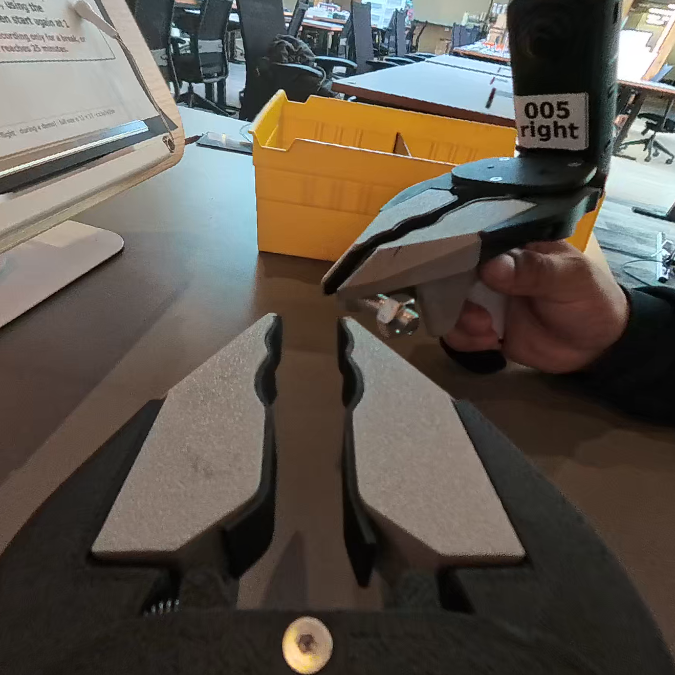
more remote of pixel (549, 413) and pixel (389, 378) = pixel (549, 413)
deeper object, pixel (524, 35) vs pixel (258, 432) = pixel (524, 35)
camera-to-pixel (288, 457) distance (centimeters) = 21.1
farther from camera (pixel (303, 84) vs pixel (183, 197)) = pixel (303, 84)
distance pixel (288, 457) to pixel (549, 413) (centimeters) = 17.7
